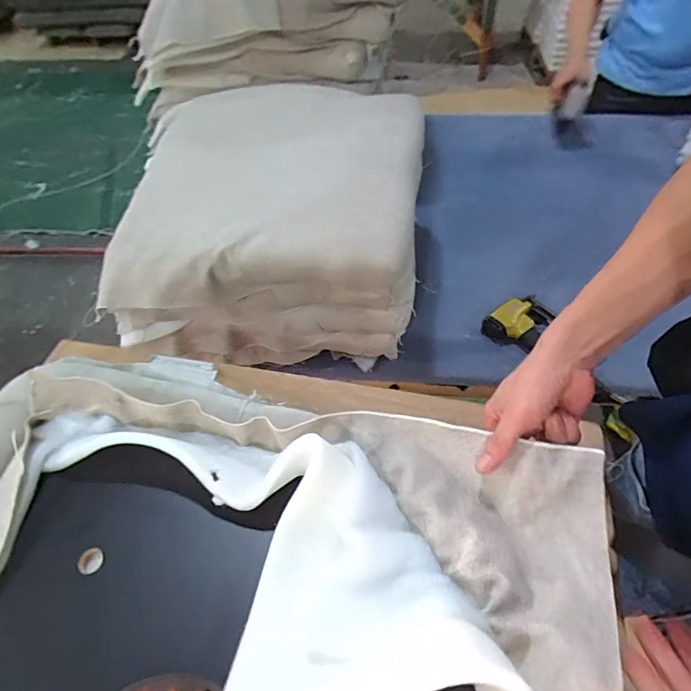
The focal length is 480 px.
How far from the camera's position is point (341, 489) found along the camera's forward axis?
0.391 m

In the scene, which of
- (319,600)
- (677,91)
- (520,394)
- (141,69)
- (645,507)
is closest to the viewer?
(319,600)

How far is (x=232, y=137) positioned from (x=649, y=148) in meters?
1.149

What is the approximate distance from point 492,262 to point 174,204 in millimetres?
755

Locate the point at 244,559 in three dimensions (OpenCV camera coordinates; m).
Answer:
(-0.087, 0.183, 0.410)

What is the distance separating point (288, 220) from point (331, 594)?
0.508m

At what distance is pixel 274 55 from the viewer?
1.027 m

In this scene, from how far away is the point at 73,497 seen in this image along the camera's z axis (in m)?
0.446

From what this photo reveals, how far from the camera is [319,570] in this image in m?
0.361

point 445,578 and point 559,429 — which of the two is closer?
point 445,578

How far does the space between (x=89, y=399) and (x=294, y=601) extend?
0.289 metres

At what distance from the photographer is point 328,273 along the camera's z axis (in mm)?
711

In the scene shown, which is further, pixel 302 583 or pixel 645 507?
pixel 645 507

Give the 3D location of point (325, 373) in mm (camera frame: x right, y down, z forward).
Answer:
(-40, 56, 946)

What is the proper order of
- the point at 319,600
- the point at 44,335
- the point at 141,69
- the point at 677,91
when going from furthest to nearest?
the point at 44,335, the point at 677,91, the point at 141,69, the point at 319,600

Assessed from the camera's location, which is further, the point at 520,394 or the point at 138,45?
the point at 138,45

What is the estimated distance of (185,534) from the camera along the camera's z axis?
16.75 inches

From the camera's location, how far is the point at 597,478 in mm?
410

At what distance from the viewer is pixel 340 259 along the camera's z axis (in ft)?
2.259

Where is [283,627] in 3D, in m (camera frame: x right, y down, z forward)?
(-0.044, 0.199, 0.338)

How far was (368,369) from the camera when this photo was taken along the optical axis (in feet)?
3.083

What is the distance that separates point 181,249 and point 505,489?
0.576m

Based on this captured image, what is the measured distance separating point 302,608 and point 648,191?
141.9 centimetres
